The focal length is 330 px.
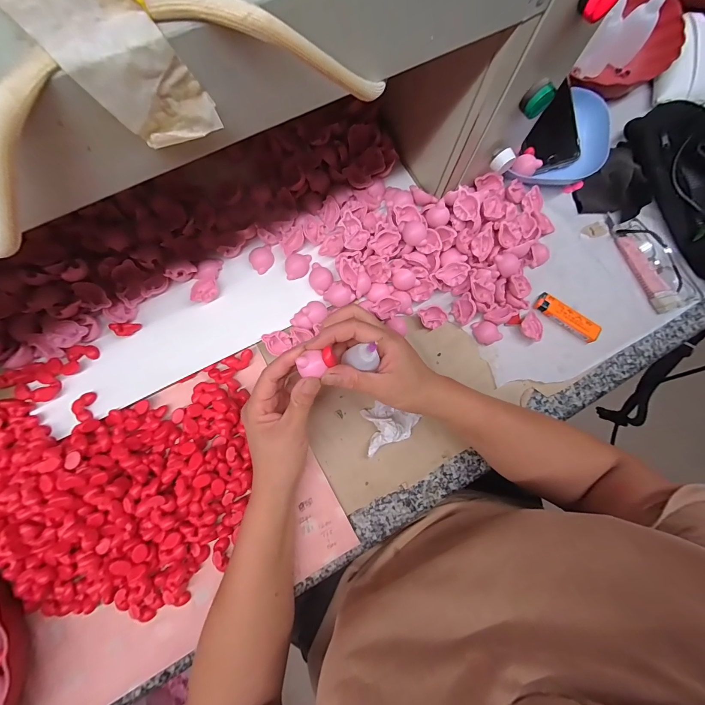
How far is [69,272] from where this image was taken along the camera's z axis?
33.6 cm

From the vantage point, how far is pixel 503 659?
19.6 cm

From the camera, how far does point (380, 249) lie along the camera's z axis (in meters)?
0.381

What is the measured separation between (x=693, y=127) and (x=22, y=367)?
0.895m

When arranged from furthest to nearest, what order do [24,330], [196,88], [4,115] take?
[24,330], [196,88], [4,115]

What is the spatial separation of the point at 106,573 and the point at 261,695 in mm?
176

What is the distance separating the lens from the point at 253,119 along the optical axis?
0.605 feet

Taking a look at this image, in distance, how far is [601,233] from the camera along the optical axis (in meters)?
0.440

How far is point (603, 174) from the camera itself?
0.437 meters

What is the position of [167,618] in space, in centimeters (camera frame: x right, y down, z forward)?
(-18.7, 26.8, 33.0)

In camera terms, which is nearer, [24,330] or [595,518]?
[595,518]

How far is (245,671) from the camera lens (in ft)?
0.892

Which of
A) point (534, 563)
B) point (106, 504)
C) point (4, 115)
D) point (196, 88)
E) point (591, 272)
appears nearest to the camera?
point (4, 115)

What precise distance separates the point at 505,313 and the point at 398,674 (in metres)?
0.351

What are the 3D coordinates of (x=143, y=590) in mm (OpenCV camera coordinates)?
(-202, 230, 317)

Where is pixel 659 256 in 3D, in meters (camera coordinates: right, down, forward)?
(0.404, -0.126, 0.430)

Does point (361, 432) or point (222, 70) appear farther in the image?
point (361, 432)

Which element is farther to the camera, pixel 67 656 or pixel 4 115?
pixel 67 656

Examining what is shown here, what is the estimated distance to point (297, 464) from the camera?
287 millimetres

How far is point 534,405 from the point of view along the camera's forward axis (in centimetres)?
39.0

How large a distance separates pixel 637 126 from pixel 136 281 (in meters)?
0.671

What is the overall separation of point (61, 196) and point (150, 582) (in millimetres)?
345

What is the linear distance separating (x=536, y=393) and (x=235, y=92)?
0.404 metres
